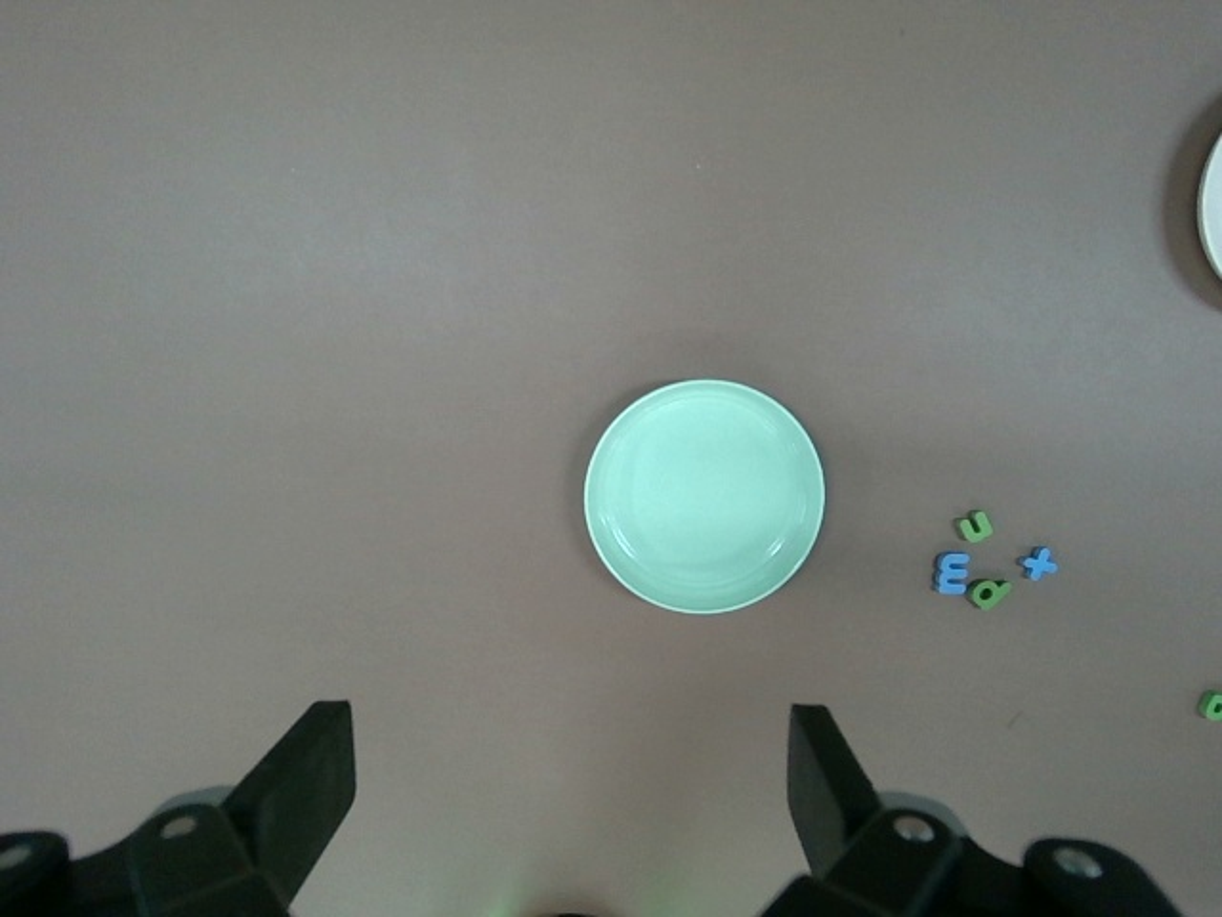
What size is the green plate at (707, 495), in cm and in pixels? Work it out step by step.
Real size ≈ 20.1 cm
Opposite edges: (585, 497), (825, 497)
Size in pixels = 825 - 585 = 240 px
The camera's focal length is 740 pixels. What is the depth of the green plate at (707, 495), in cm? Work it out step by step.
Depth = focal length * real size / size in pixels = 740 * 20.1 / 240 = 62.0 cm
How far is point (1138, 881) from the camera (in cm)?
9.3
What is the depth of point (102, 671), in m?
0.68
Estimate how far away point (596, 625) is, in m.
0.67
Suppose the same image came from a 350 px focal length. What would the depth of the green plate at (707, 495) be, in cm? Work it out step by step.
Depth = focal length * real size / size in pixels = 350 * 20.1 / 240 = 29.3 cm
